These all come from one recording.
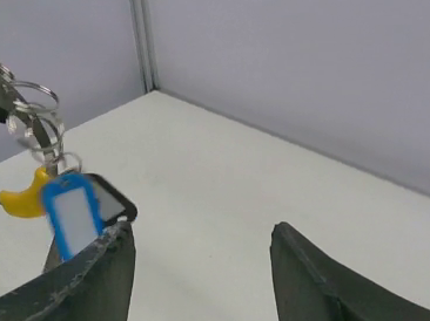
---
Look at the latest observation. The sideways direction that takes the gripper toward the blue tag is left.
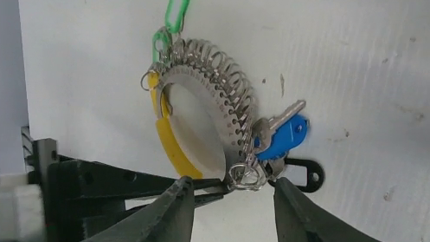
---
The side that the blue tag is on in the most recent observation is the right.
